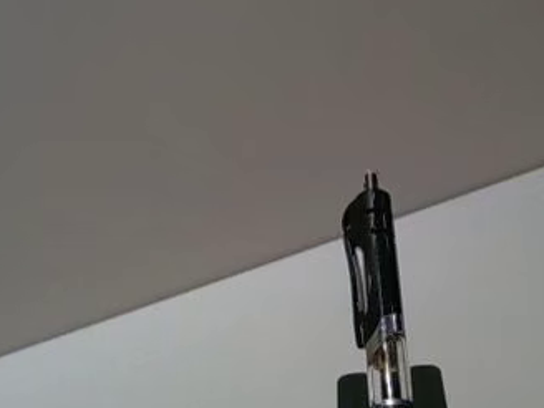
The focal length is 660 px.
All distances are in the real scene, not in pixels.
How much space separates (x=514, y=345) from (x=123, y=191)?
24.9 centimetres

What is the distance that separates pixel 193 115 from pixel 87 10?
0.084 m

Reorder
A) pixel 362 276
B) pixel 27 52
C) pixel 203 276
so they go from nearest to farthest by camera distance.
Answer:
1. pixel 362 276
2. pixel 27 52
3. pixel 203 276

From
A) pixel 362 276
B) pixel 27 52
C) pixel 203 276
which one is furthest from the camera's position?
pixel 203 276

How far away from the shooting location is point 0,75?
372 millimetres

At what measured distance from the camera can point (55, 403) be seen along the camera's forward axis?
15.46 inches

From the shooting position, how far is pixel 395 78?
1.405 ft

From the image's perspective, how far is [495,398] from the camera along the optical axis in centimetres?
31.8

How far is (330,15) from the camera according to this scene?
39.9 cm

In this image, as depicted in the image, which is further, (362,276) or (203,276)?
(203,276)

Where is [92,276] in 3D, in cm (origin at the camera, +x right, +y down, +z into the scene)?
(-11.3, 4.5, 43.8)

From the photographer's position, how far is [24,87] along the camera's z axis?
0.378 metres

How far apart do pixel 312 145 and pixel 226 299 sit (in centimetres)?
11.5

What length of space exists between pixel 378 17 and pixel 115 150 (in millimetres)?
182

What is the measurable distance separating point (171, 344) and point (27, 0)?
0.691 feet

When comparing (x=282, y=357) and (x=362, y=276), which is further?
(x=282, y=357)

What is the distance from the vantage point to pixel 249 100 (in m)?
0.412

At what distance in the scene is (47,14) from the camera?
0.364m

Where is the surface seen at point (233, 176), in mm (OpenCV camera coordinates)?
(-24, -18, 433)

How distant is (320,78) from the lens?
416mm

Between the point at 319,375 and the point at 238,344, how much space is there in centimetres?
5.9

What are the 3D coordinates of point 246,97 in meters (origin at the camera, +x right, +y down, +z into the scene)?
(-0.015, -0.067, 0.411)
